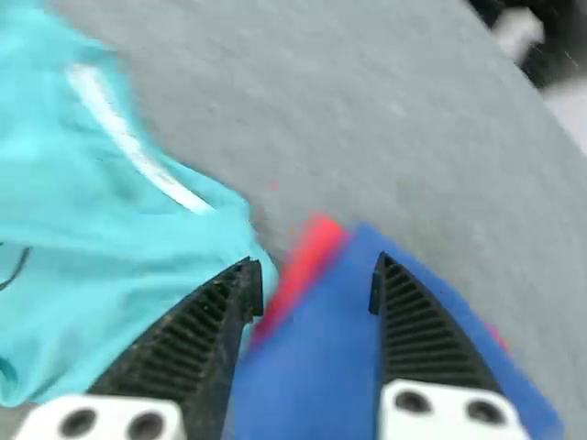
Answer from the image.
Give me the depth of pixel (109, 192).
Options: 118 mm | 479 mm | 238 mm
238 mm

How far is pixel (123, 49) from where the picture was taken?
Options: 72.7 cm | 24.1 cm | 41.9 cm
24.1 cm

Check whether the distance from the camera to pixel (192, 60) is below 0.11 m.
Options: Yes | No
No

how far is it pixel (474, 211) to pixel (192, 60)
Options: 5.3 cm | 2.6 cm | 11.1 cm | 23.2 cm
23.2 cm

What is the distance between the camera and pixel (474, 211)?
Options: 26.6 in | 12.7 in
12.7 in

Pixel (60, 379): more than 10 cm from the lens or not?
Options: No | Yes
Yes

